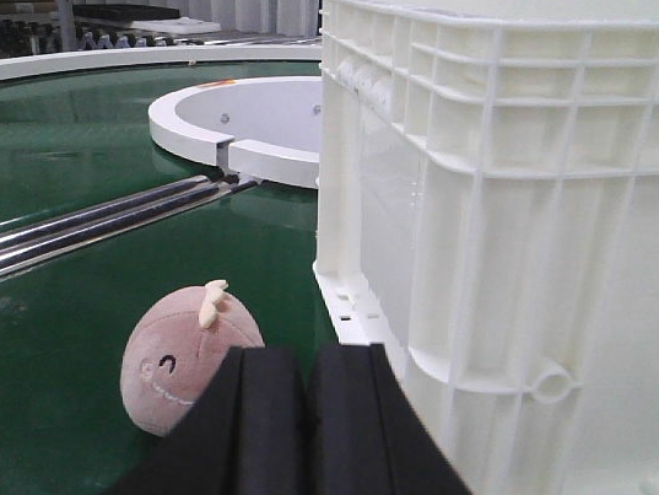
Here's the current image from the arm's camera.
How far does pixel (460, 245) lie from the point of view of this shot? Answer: Approximately 24.0cm
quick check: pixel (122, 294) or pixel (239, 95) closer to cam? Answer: Pixel (122, 294)
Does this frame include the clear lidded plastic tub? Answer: No
